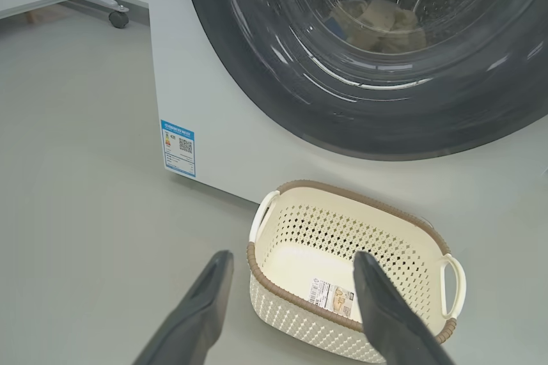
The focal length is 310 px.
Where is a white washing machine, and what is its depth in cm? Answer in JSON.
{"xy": [412, 98], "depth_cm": 36.2}
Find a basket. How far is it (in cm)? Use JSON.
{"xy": [319, 222], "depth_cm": 53.9}
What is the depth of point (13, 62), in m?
0.781
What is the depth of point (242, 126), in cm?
48.1
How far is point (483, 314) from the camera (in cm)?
56.7
